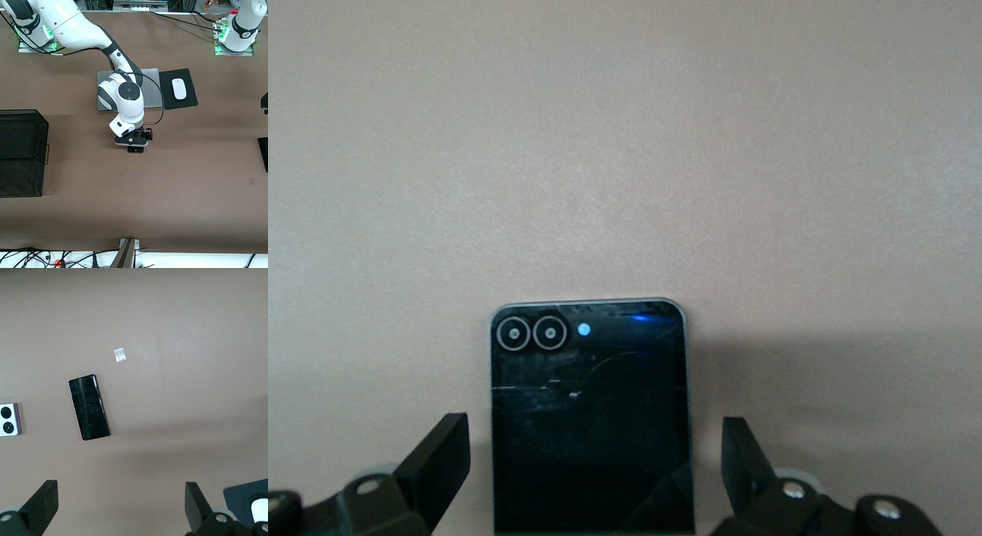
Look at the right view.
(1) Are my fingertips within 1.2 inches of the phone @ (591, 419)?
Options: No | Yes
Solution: Yes
